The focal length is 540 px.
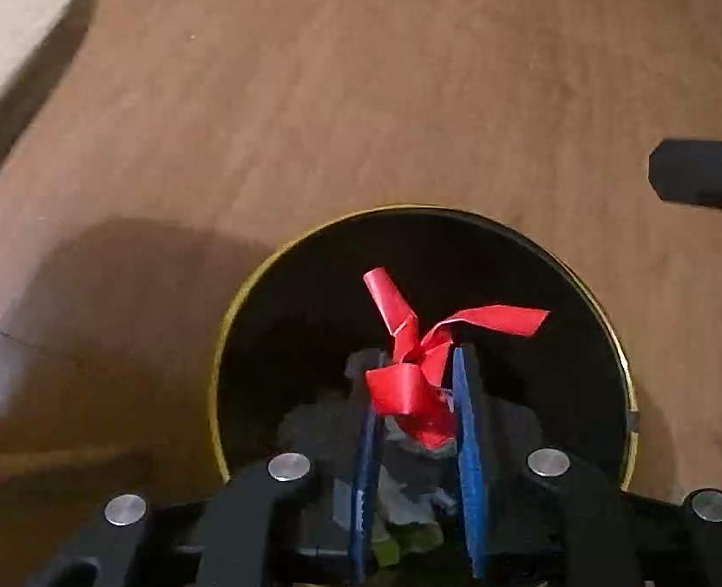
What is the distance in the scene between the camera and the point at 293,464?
84mm

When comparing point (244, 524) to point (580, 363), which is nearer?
point (244, 524)

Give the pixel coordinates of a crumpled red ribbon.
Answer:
(414, 364)

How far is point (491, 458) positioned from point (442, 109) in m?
0.70

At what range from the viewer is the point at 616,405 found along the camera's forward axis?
302mm

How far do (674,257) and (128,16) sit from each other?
3.081ft

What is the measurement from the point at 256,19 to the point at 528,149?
477 mm

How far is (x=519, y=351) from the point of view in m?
0.40

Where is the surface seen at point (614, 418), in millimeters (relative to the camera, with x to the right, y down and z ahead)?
(156, 82, 301)

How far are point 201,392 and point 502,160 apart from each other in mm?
485

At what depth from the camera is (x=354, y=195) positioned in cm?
64.2

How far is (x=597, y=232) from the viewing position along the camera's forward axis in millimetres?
663

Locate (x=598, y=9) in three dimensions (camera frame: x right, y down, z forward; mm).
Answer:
(485, -581, 908)

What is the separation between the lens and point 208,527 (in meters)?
0.07

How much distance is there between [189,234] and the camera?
596mm

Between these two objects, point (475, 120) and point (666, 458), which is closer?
point (666, 458)

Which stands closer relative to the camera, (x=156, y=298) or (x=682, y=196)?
(x=682, y=196)

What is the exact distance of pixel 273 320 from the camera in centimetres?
33.2
